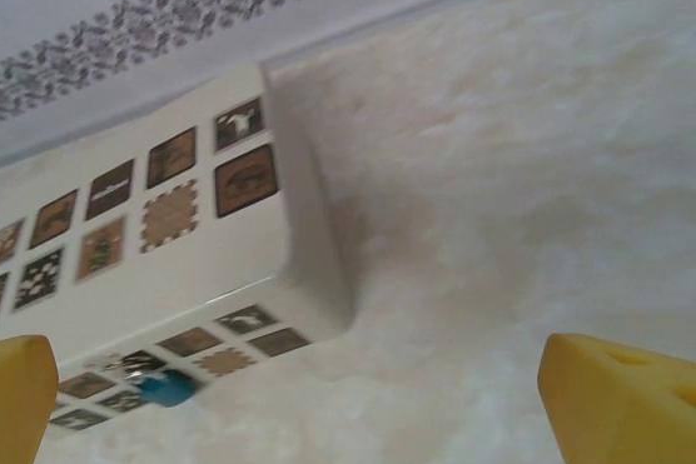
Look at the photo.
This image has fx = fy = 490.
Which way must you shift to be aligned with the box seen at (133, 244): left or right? left
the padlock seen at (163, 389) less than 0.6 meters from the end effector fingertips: yes
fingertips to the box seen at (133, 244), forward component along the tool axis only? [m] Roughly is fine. 0.17
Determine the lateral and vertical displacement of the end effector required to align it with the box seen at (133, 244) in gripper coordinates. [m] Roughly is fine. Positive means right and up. (-0.09, -0.09)
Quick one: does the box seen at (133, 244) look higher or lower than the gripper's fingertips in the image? higher
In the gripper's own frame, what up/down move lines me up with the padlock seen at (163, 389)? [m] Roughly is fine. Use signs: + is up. -0.16
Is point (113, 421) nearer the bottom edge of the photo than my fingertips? yes
